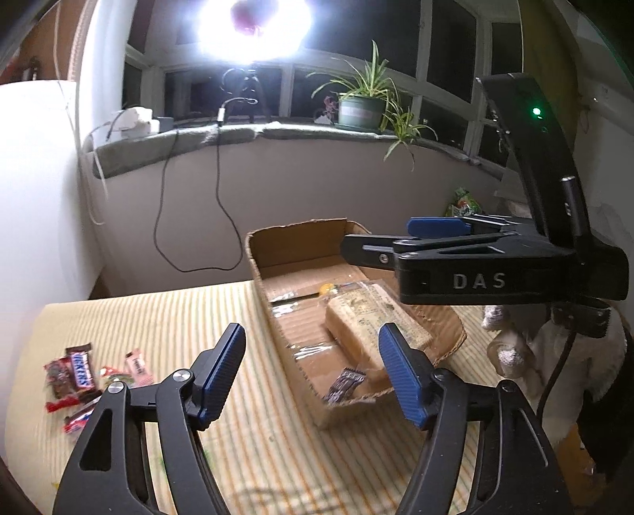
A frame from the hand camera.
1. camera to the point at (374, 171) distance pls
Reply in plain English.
The depth is 65.3 cm.
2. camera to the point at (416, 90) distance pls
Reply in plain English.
The depth is 122.2 cm.
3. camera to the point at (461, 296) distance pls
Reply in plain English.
The depth is 8.3 cm.
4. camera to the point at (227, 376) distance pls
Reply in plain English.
The depth is 8.7 cm.
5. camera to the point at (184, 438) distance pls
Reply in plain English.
The depth is 4.6 cm.
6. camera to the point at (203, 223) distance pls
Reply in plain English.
The depth is 56.0 cm.
